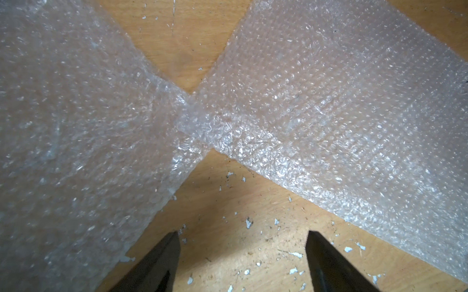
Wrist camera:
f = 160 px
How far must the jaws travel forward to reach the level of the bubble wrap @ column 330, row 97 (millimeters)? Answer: 133 mm.
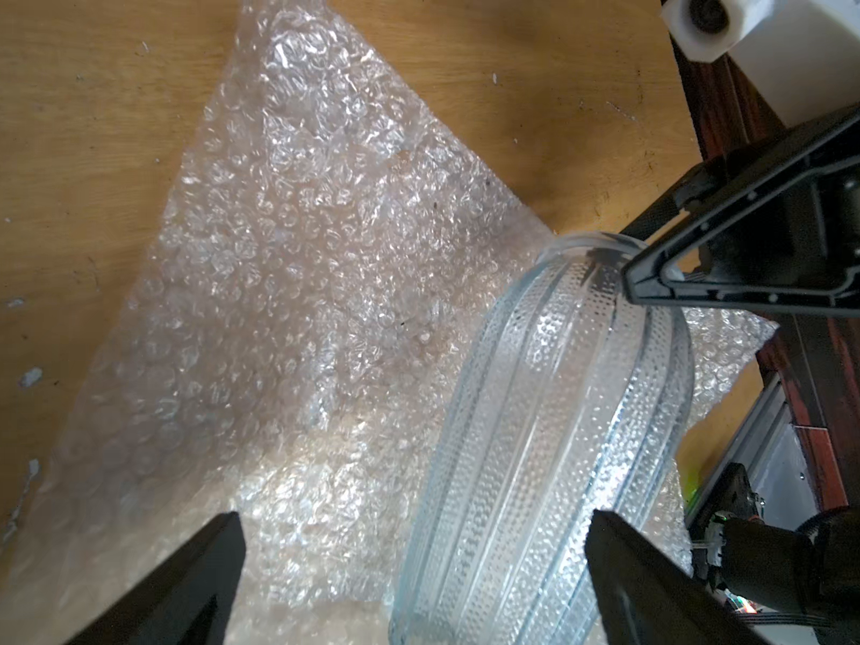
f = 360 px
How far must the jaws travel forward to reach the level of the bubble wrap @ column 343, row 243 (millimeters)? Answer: 127 mm.
